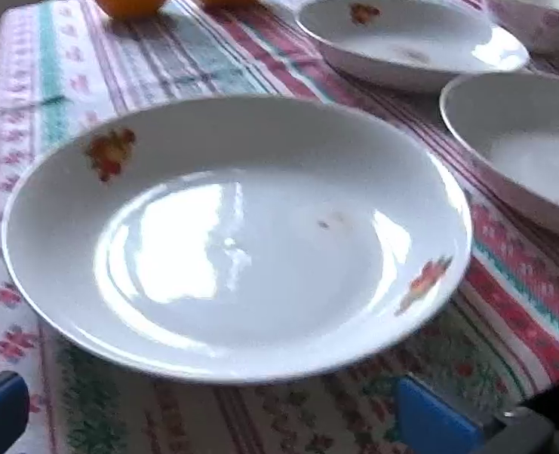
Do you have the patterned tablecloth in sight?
Yes.
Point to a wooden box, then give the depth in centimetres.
No wooden box in view.
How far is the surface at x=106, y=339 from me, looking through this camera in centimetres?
16.5 cm.
